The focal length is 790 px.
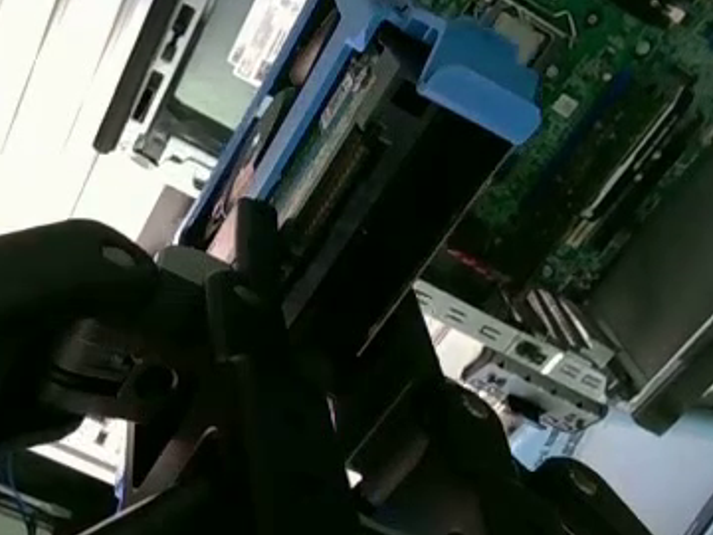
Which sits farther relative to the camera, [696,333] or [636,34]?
[636,34]

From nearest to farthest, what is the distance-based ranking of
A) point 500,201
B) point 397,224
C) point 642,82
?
point 397,224 < point 642,82 < point 500,201

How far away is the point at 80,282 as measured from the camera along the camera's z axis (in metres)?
0.097

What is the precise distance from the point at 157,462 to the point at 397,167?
0.060m

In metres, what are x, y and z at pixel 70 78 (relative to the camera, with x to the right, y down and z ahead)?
(-0.197, -0.130, 0.531)

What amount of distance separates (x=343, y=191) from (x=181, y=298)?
0.036 m

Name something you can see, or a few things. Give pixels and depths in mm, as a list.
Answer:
- disk (345, 107): 148 mm

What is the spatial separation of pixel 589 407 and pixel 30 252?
46.3 cm

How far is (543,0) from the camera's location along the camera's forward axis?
1.692ft

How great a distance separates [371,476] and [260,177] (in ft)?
0.250

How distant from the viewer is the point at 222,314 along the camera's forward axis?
0.348 ft

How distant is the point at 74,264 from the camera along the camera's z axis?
100 millimetres

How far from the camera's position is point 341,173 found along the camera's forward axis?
0.136 meters

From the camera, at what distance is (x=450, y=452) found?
0.111m

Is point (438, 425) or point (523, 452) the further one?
point (523, 452)

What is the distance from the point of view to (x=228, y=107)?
39.0cm

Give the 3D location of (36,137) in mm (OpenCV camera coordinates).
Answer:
(-229, -94, 547)

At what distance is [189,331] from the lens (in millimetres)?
109
